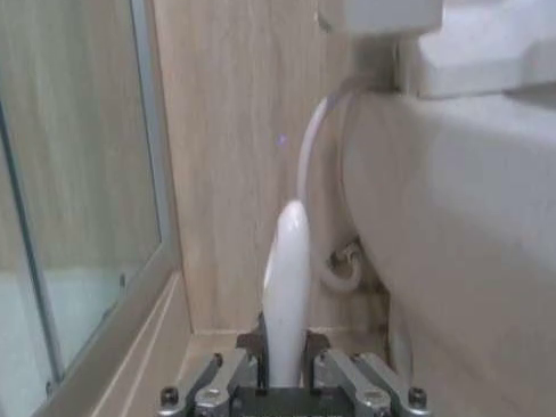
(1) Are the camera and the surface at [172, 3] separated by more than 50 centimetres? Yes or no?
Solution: yes
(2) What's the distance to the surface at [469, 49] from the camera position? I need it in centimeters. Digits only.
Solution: 31.3
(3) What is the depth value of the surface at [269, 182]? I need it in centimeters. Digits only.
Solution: 71.5
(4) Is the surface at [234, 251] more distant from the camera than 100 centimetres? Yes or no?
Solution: no
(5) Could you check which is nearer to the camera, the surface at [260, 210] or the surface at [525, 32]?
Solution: surface at [525, 32]
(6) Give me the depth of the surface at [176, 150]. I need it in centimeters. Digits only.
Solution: 72.3
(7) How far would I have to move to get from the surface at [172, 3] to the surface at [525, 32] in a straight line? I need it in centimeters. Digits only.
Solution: 56.6
